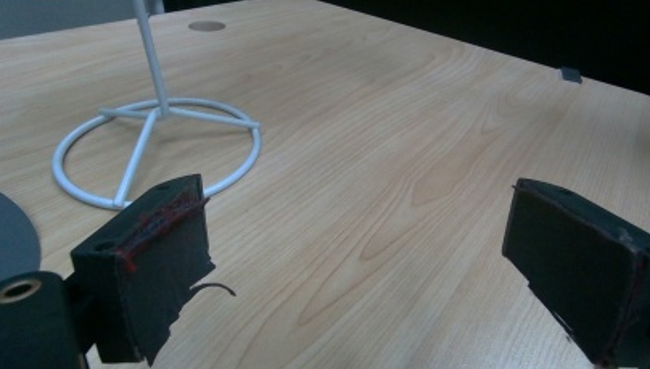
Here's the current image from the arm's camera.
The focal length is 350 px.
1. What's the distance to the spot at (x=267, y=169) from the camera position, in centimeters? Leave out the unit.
24.3
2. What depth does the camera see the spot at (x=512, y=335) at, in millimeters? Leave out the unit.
163
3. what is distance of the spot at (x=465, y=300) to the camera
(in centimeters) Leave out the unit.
17.5
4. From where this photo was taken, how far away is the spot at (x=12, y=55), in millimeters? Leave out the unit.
358
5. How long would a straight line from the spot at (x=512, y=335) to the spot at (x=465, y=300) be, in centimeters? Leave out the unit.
2.4
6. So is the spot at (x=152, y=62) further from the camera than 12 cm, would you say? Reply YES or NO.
YES
